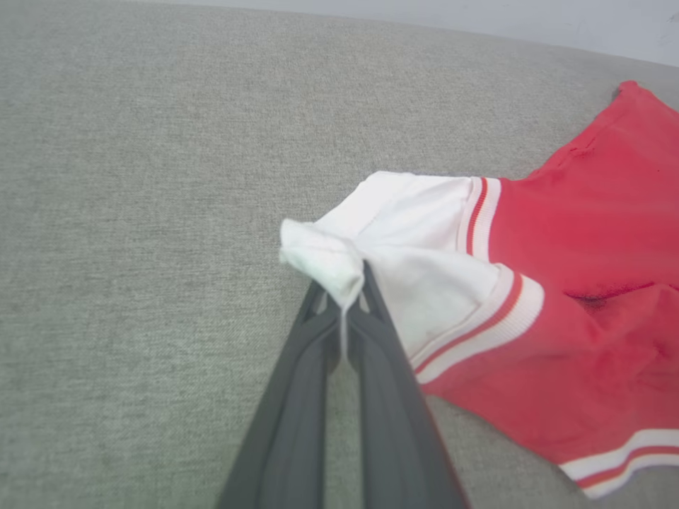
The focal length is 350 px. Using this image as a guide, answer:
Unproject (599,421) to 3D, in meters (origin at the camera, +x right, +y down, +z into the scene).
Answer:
(0.106, 0.069, 0.135)

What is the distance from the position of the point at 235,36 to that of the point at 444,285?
0.915 ft

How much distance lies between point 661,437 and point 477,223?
0.123m

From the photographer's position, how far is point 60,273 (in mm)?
147

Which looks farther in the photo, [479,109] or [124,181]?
[479,109]

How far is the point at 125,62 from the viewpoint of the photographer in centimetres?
23.5

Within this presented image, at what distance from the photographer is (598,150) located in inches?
9.16

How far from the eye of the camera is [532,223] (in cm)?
18.1

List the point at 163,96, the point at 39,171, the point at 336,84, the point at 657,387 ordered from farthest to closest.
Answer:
1. the point at 336,84
2. the point at 163,96
3. the point at 39,171
4. the point at 657,387

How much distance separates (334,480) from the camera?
0.409ft

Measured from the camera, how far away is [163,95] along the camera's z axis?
0.710 ft

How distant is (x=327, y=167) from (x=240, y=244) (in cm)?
6.9

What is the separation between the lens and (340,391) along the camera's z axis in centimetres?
13.5

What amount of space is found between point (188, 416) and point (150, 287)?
5.5 cm

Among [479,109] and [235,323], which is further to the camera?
[479,109]

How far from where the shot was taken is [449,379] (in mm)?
133

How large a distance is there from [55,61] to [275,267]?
0.225m

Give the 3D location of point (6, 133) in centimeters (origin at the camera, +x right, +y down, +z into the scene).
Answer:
(-18.2, -6.6, 18.5)

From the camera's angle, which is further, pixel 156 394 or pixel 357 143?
pixel 357 143

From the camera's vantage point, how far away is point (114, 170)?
6.99 inches

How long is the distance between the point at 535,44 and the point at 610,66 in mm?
90

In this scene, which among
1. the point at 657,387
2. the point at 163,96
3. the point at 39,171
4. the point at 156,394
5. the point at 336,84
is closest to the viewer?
the point at 156,394

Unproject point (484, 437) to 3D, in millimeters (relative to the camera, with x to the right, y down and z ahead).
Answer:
(59, 74, 138)
